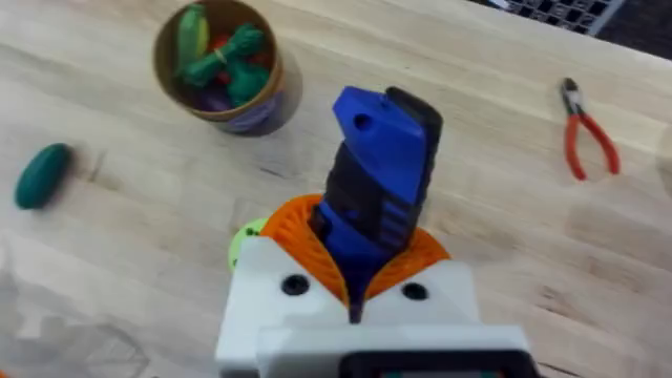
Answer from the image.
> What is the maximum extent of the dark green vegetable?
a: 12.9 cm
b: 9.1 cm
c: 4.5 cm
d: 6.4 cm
b
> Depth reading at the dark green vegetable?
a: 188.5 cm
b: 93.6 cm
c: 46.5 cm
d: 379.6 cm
c
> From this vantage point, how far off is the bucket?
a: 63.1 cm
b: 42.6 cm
b
